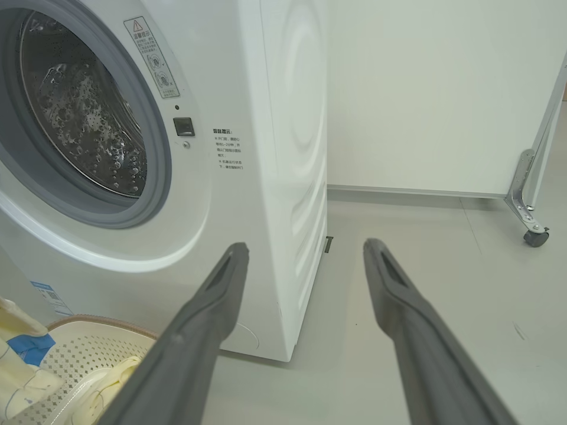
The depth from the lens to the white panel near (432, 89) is 79.0 centimetres.
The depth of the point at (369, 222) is 94.8 centimetres.
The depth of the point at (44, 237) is 53.8 centimetres.
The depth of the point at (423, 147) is 88.0 centimetres.
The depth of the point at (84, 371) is 55.7 centimetres.
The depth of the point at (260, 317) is 48.2 centimetres.
